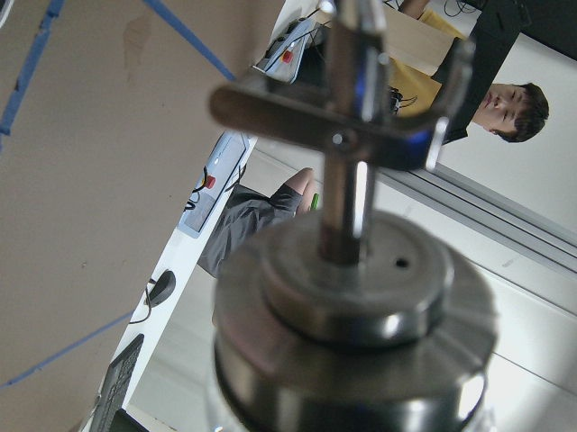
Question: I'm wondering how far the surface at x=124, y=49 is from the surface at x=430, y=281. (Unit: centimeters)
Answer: Around 31.7 cm.

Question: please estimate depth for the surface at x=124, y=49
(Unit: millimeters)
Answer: 336 mm.

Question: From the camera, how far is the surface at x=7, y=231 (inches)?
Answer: The surface at x=7, y=231 sits about 12.4 in away.

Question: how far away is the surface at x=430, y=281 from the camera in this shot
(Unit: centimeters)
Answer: Around 11.8 cm.

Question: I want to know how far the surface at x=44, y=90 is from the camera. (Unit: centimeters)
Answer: 28.0 cm from the camera.

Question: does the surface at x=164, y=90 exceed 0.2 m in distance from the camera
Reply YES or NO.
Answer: YES

